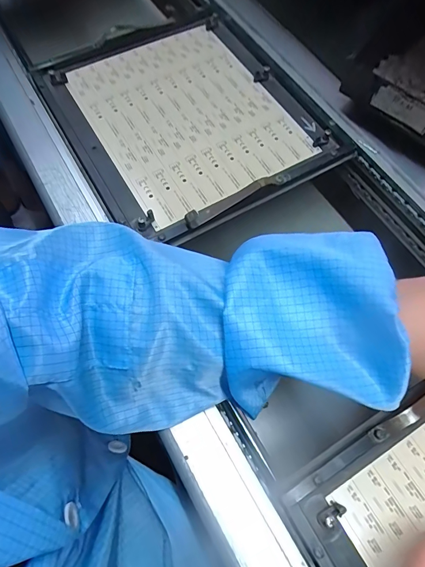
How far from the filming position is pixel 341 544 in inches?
10.14

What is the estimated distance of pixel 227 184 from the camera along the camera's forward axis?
38.7cm

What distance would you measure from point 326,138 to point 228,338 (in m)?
0.293

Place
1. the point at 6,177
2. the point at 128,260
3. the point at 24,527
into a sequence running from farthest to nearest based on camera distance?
1. the point at 6,177
2. the point at 128,260
3. the point at 24,527

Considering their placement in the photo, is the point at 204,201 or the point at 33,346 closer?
the point at 33,346

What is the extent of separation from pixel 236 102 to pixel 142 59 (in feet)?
0.515

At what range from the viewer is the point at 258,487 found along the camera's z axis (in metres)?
0.274

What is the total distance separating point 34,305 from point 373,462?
0.273 meters

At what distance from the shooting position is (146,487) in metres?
0.379

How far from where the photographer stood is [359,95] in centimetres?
40.8

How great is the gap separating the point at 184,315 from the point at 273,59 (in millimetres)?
386

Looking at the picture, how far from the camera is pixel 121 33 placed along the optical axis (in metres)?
0.481

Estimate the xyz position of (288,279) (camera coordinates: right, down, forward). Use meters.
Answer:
(0.051, -0.002, 0.236)

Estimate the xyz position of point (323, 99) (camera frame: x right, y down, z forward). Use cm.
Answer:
(13.4, -22.2, 42.8)

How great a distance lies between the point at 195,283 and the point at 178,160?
21.7 centimetres

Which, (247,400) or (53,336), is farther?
(247,400)

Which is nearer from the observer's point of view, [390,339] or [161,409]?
[390,339]

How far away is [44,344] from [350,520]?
0.823ft

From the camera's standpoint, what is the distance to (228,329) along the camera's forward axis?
223 millimetres

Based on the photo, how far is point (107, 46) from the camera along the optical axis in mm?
505

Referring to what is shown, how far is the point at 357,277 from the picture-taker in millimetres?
211

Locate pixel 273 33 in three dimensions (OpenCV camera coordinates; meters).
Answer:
(0.082, -0.338, 0.478)

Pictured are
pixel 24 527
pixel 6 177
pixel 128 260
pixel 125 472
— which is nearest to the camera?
pixel 24 527
